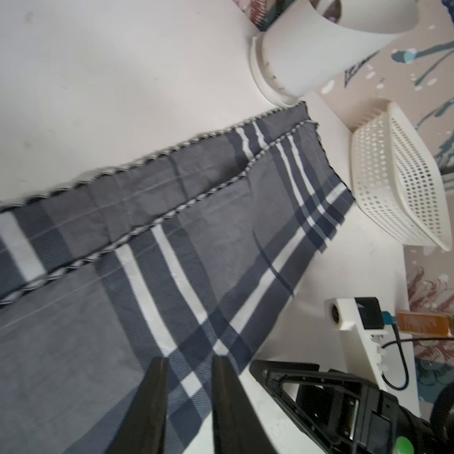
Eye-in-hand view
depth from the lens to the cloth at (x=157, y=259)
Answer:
0.249 metres
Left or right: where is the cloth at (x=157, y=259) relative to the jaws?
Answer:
left
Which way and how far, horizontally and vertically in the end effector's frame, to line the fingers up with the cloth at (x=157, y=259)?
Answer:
left by 0.035 metres, down by 0.055 metres
